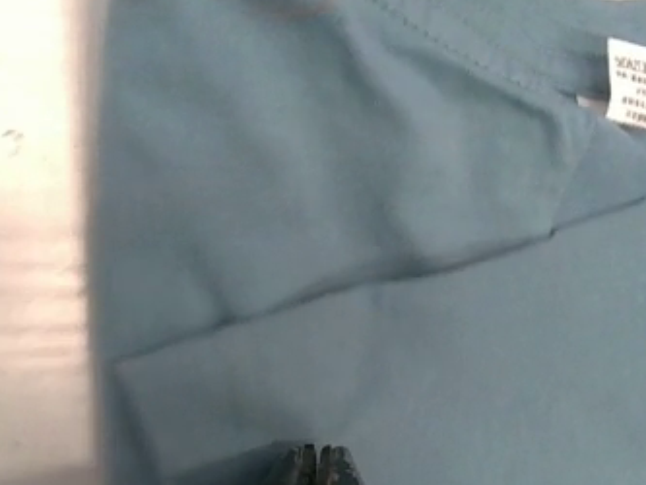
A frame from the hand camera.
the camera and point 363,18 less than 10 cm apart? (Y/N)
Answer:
N
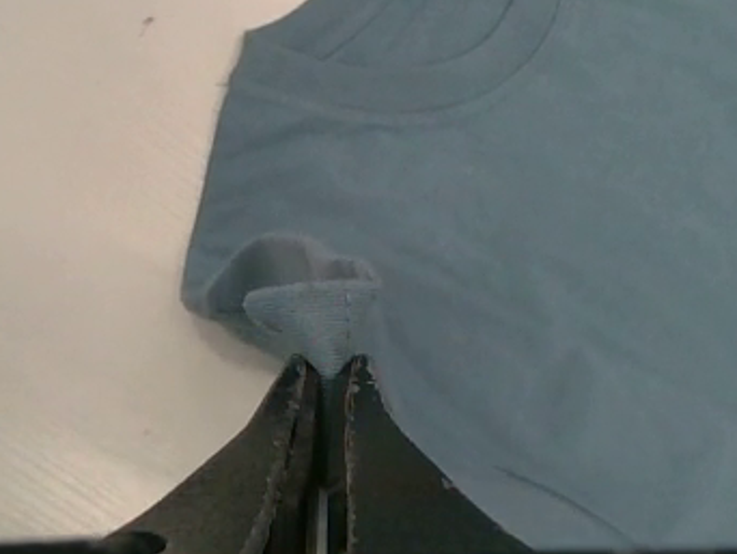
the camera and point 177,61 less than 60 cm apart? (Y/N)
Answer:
Y
